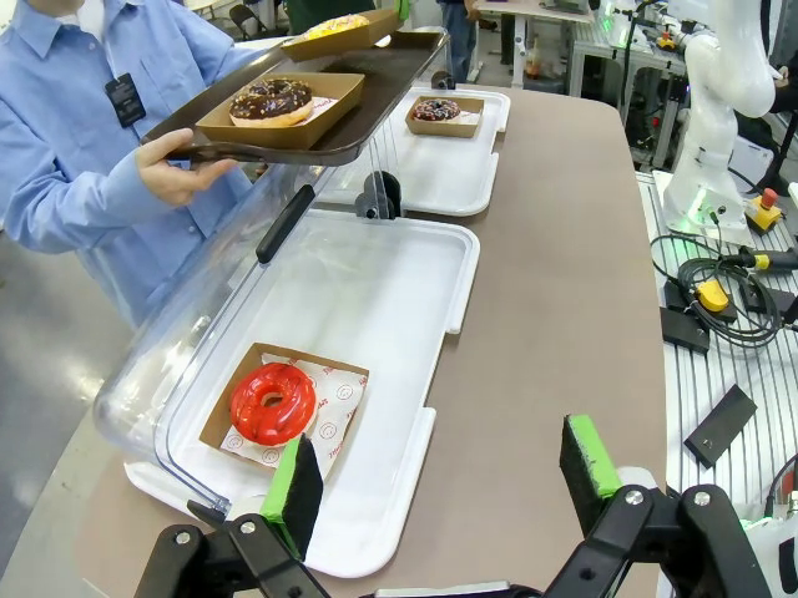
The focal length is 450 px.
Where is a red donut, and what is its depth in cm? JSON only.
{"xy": [272, 408], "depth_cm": 43.3}
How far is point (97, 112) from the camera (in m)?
0.480
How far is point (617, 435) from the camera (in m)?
0.422
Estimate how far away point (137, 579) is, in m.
0.339
